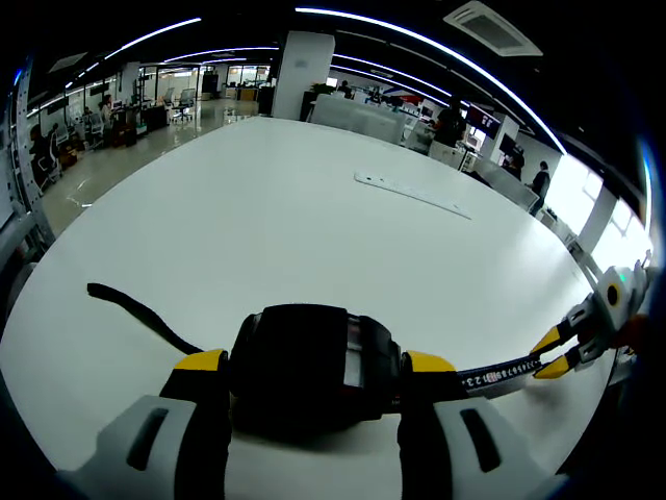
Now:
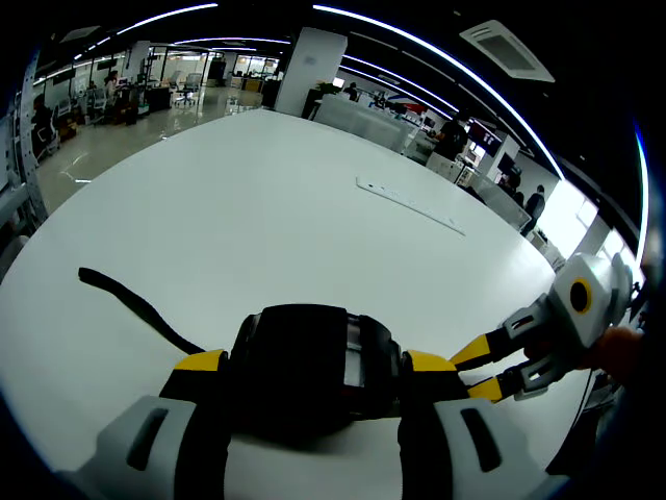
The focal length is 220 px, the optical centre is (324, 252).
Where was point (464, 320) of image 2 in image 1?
[476, 306]
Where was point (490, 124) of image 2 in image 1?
[487, 106]
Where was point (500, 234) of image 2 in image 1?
[509, 217]
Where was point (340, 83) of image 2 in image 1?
[334, 83]
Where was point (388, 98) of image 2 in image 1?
[383, 92]
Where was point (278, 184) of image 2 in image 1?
[276, 187]
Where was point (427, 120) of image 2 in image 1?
[424, 110]
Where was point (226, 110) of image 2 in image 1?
[224, 122]
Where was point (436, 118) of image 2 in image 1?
[433, 106]
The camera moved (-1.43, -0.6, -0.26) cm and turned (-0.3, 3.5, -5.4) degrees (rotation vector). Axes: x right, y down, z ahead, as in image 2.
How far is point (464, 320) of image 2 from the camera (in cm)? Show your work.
Match in image 1: (476, 306)
Lens distortion: too large to triangulate
Estimated depth ≈ 24.0 cm
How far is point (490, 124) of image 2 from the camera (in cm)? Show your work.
Match in image 1: (487, 106)
Lens distortion: too large to triangulate
Estimated depth ≈ 403.1 cm
